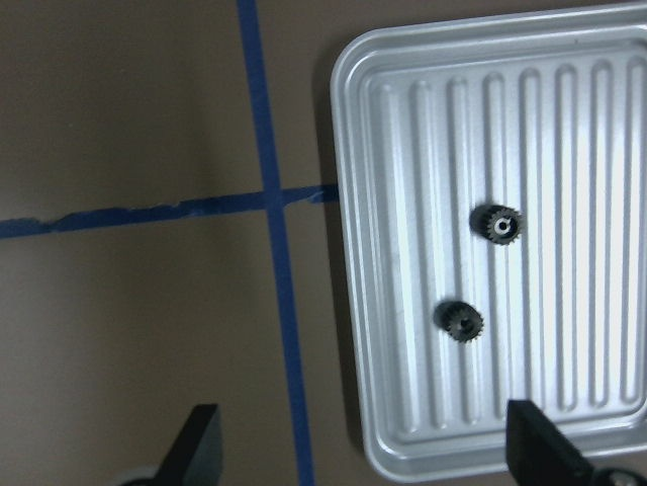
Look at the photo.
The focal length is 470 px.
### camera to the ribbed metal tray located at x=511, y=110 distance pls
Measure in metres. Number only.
0.260

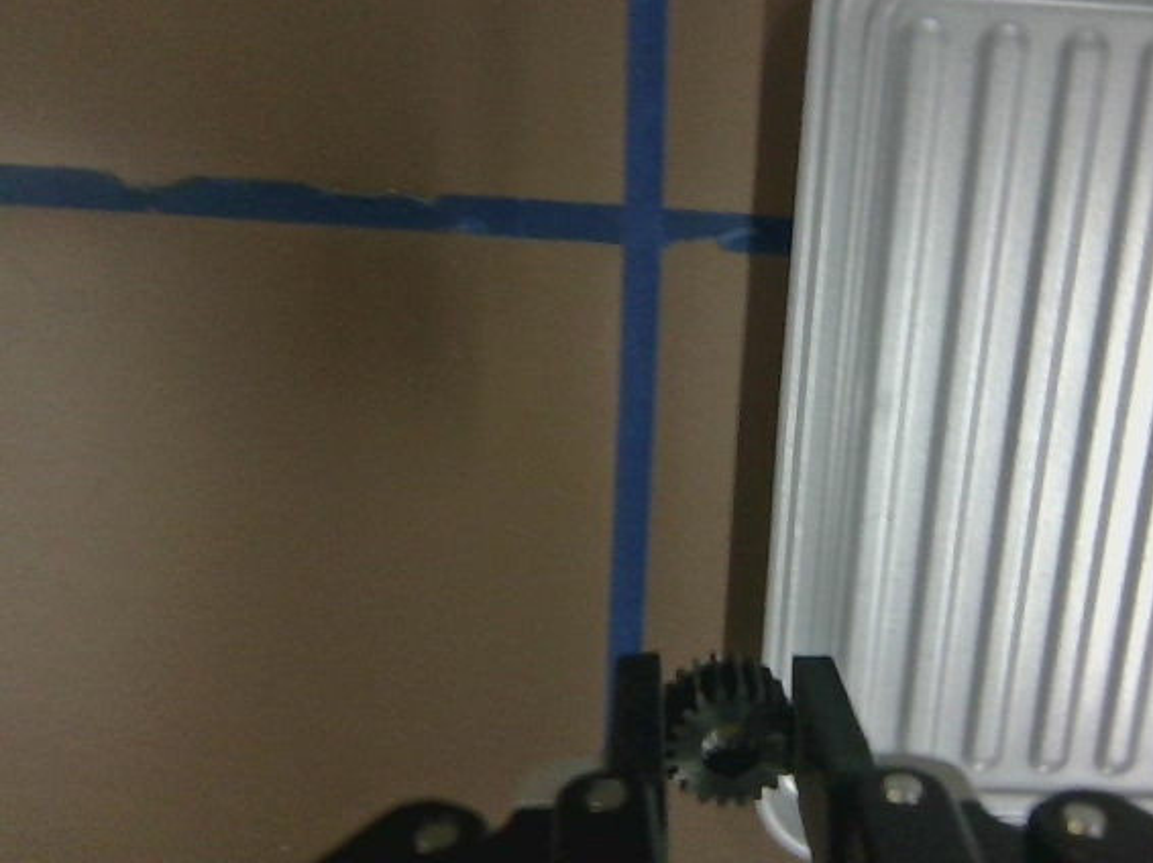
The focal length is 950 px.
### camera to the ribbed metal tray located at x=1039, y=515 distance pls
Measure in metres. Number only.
0.263

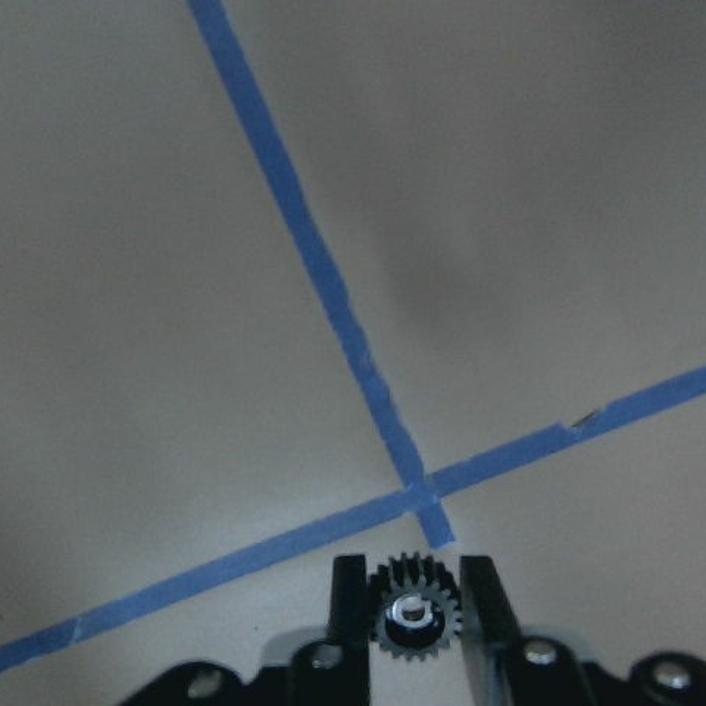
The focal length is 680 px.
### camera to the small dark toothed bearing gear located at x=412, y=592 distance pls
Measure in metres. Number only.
0.147

